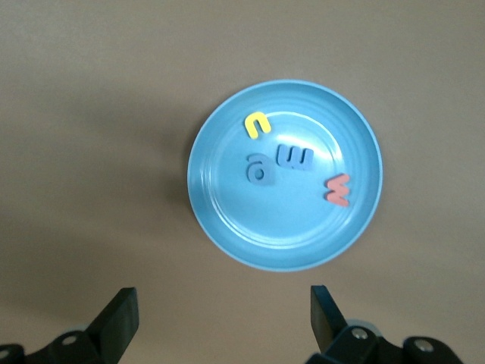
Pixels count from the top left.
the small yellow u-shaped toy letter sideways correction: Right 2.7 centimeters
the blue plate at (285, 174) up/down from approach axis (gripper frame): Up 5.2 centimeters
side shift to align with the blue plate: Right 5.6 centimeters
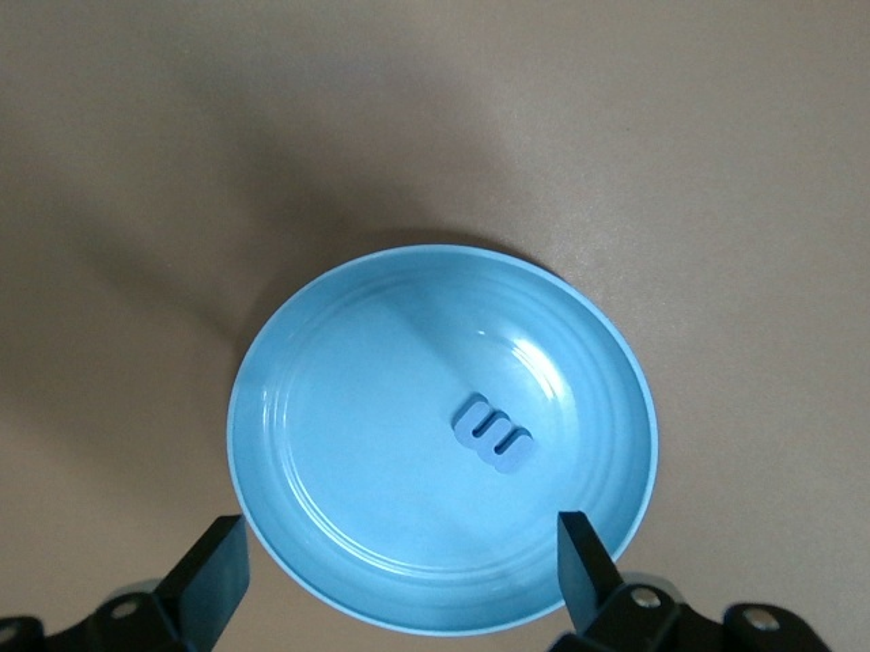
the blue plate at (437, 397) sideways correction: Right 1.1 centimeters
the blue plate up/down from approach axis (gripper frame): Up 1.6 centimeters
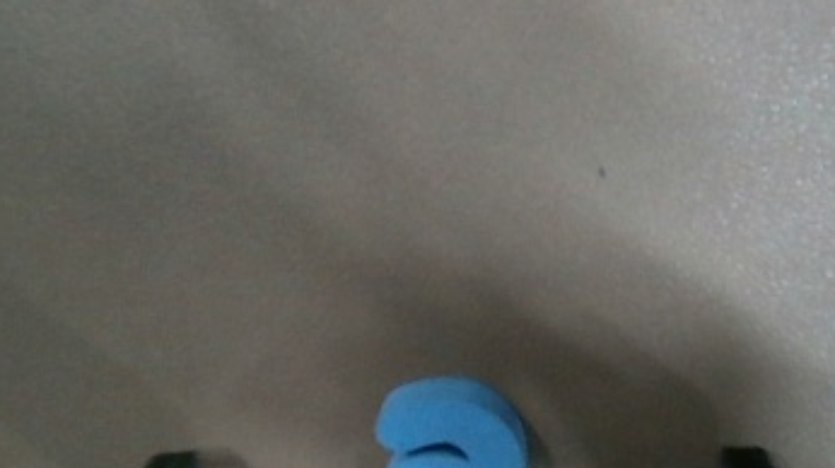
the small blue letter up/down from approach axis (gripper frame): Up 1.5 centimeters
